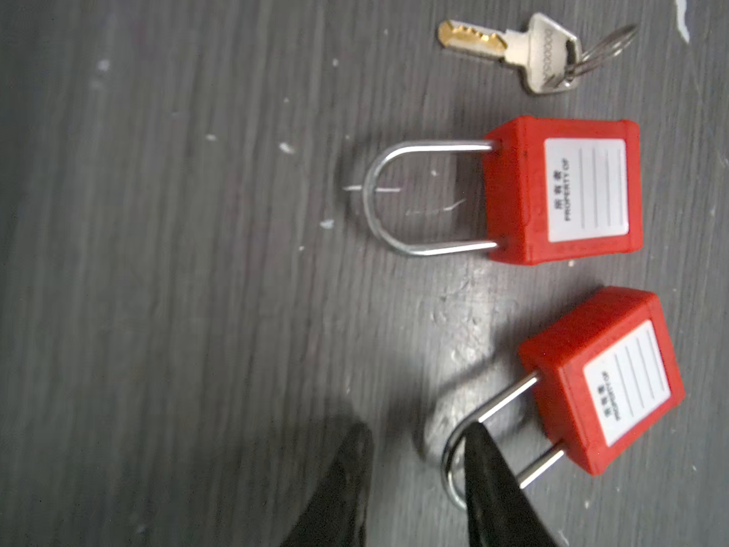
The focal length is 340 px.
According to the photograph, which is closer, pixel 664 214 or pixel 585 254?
pixel 585 254

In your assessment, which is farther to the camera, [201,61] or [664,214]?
[664,214]

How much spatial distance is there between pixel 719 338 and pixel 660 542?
8.6 centimetres

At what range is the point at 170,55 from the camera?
0.087 metres

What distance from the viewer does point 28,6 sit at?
8.2 centimetres

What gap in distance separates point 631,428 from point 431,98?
11.8 centimetres

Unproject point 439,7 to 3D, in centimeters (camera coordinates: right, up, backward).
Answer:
(2.3, 7.6, -9.6)

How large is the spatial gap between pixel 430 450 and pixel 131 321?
0.291 ft

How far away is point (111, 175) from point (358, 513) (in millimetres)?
94

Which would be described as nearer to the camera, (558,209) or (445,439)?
(558,209)

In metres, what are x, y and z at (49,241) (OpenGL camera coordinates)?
(-0.069, 0.007, -0.087)

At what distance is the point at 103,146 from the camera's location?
8.7cm

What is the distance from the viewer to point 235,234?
0.093m

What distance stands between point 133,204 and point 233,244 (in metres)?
0.023

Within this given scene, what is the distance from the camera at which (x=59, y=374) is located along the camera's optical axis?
9.0 centimetres

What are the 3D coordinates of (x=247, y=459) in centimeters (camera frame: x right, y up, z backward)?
(-3.0, -4.6, -9.8)

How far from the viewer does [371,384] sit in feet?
0.337

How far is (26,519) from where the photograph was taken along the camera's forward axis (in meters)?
0.091

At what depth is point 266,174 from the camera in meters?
0.093

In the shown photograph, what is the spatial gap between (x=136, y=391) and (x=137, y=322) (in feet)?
0.051

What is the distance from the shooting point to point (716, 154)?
0.122 meters
